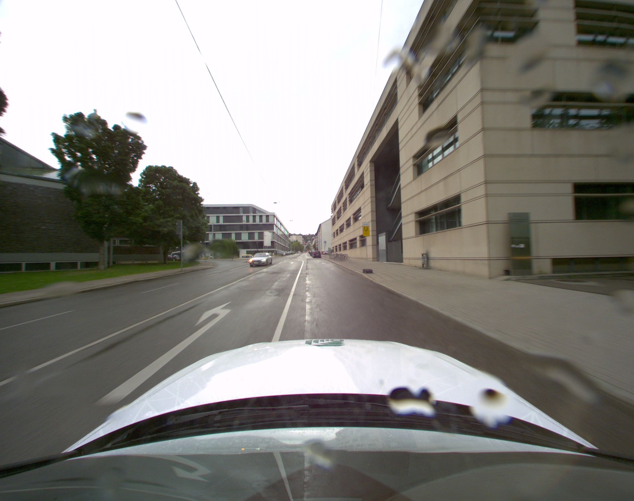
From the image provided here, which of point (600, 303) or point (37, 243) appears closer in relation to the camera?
point (600, 303)

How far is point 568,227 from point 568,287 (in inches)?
192

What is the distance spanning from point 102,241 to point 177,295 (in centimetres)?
1799

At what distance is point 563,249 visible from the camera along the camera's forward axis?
10.8 meters

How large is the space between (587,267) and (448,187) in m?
7.09

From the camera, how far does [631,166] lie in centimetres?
1110

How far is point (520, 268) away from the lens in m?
10.1

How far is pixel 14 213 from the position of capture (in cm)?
2085

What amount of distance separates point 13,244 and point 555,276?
126 feet

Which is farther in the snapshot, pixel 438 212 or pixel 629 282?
pixel 438 212

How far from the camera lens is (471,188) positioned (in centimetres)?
1156

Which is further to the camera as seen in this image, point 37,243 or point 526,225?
point 37,243

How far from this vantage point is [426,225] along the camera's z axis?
1717 cm

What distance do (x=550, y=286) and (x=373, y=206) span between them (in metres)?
22.7

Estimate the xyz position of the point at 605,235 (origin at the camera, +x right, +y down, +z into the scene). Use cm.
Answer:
(1307, -61, 1091)

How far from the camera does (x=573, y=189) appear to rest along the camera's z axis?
1152 cm

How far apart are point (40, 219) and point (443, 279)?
1328 inches

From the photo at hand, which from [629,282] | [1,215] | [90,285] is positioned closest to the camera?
[629,282]

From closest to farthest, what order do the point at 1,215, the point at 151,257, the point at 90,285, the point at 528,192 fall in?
1. the point at 528,192
2. the point at 90,285
3. the point at 1,215
4. the point at 151,257

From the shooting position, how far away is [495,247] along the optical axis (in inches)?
418

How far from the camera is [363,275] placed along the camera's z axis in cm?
1361

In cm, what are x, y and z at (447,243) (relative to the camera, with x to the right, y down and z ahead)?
(726, -31, 1360)

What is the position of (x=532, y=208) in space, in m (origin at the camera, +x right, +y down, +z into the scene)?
(9.55, -1.81, 10.75)
